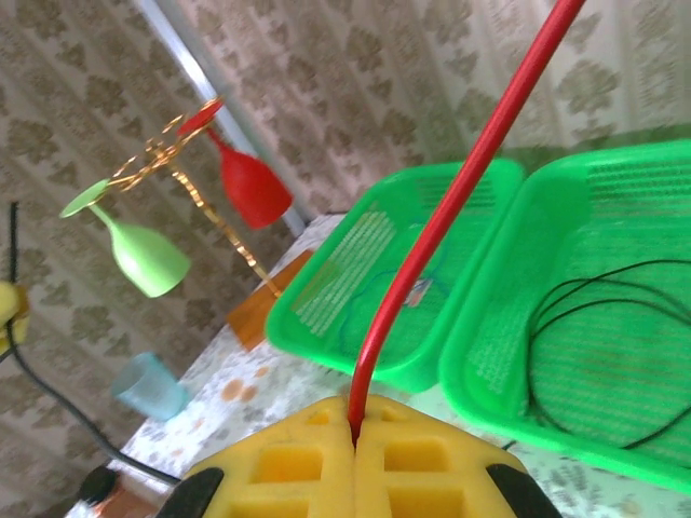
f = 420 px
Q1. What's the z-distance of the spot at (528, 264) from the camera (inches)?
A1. 19.4 inches.

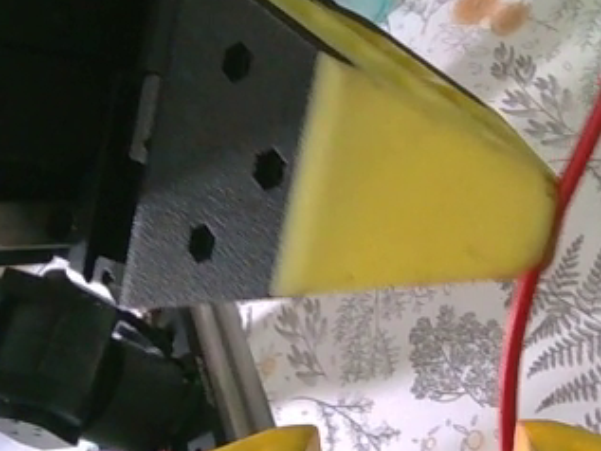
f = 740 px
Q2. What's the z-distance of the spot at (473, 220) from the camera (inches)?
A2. 4.0 inches.

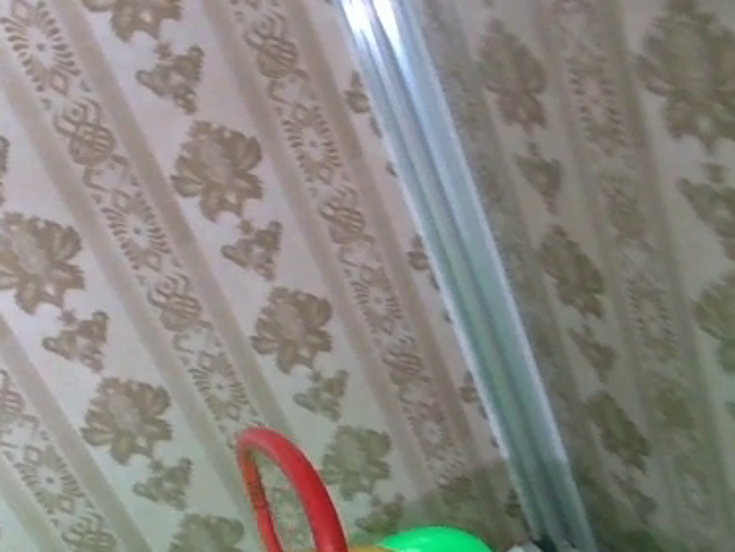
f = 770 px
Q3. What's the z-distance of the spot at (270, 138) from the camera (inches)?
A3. 21.7 inches.

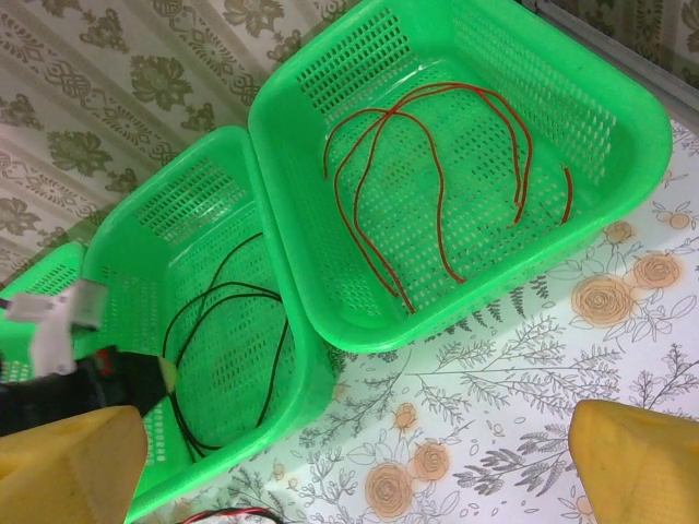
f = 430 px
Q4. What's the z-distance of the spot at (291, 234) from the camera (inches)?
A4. 14.2 inches.

